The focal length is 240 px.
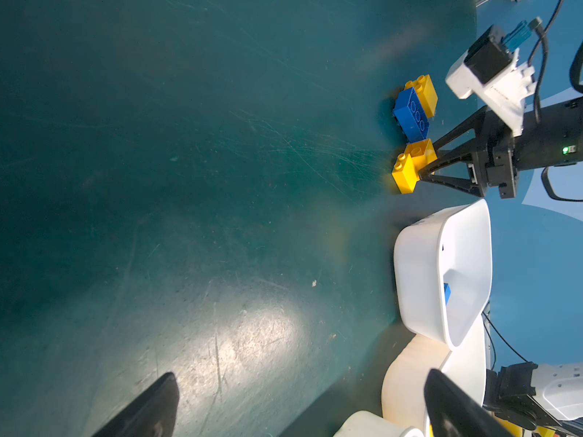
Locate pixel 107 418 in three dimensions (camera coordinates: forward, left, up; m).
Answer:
(0.128, 0.099, -0.100)

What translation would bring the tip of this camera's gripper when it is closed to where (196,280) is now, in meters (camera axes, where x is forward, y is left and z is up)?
(0.071, 0.065, 0.019)

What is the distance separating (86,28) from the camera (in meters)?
0.133

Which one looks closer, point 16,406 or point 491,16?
point 16,406

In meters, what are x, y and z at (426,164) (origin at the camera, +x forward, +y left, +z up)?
(0.316, -0.176, 0.064)

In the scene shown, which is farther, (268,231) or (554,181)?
(554,181)

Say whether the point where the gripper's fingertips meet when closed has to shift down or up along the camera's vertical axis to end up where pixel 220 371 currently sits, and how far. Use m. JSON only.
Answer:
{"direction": "down", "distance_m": 0.043}

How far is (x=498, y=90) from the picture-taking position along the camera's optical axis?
0.224m

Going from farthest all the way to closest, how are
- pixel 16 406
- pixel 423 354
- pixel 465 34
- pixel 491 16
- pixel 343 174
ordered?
1. pixel 491 16
2. pixel 465 34
3. pixel 423 354
4. pixel 343 174
5. pixel 16 406

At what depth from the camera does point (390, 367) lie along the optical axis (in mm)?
307

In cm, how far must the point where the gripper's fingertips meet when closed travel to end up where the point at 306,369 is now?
14.9

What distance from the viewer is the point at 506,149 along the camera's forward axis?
24.2 centimetres

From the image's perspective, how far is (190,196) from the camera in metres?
0.160

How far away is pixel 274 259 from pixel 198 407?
0.351ft

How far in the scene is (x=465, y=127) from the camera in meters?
0.298

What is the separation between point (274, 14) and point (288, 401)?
30.1 centimetres

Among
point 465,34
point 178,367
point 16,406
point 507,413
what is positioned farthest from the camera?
point 465,34

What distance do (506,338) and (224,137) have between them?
906 millimetres

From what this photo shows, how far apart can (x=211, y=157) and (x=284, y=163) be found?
62 millimetres

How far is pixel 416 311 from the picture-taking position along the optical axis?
29.3 cm

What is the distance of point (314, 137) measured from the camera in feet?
0.763

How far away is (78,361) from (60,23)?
0.152 m

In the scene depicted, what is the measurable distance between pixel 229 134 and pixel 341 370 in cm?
24.0

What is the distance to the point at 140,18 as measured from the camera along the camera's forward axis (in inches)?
5.82

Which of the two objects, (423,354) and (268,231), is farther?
(423,354)

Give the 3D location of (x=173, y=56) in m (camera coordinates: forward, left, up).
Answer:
(0.158, 0.070, 0.090)

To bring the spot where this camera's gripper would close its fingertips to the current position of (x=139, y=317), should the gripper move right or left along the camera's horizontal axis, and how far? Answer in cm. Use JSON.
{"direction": "left", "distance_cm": 8.9}
